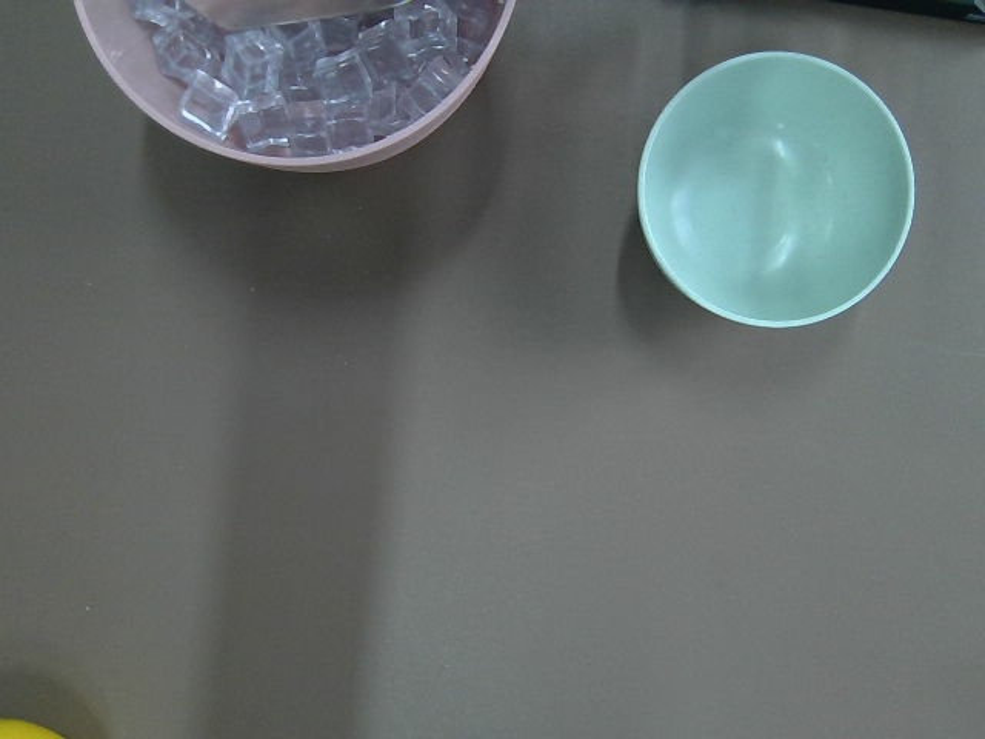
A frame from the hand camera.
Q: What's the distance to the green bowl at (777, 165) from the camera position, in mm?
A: 397 mm.
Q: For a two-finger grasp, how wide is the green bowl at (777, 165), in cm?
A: 13.4 cm.
